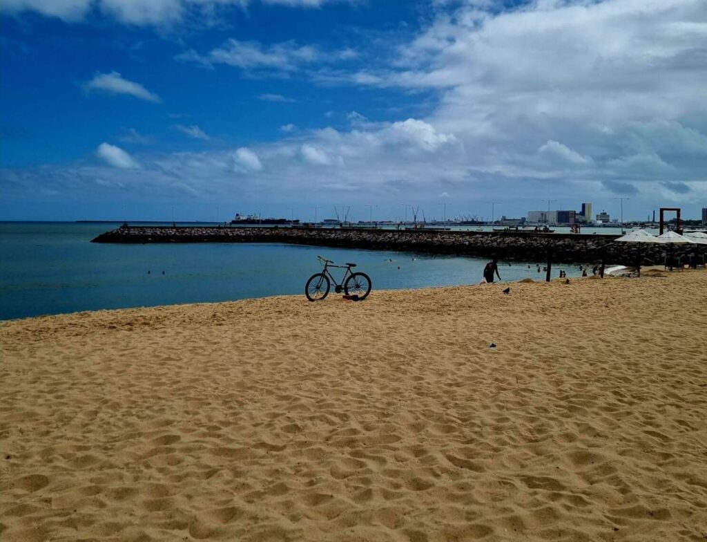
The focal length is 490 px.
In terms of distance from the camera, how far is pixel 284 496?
137 inches

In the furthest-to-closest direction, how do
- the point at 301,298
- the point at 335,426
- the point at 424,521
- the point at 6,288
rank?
1. the point at 6,288
2. the point at 301,298
3. the point at 335,426
4. the point at 424,521

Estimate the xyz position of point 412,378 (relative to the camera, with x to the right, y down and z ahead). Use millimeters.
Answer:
(754, 1371, 6207)

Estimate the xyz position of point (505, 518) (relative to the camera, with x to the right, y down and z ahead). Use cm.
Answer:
(99, 162, 319)

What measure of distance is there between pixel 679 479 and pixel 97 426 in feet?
16.7

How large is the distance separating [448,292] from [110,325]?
407 inches

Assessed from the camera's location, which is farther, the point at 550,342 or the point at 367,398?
the point at 550,342

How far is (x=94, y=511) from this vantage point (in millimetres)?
3328

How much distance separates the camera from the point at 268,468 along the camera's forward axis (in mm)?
3891

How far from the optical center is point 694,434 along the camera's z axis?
14.4 ft

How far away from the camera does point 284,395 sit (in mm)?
5586

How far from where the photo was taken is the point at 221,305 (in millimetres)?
14133

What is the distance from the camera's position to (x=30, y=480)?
3760 millimetres

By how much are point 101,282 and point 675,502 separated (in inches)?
1211

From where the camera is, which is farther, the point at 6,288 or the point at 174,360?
the point at 6,288

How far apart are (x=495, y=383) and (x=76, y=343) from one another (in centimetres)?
710

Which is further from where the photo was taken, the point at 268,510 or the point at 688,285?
the point at 688,285

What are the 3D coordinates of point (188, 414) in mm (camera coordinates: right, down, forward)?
(-1717, 1494, 5066)

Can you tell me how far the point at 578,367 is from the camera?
6523mm

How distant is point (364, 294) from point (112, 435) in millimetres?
10198

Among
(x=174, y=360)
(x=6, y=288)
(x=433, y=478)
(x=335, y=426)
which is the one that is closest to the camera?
(x=433, y=478)

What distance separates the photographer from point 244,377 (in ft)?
20.7

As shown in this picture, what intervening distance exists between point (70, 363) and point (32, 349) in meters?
1.57
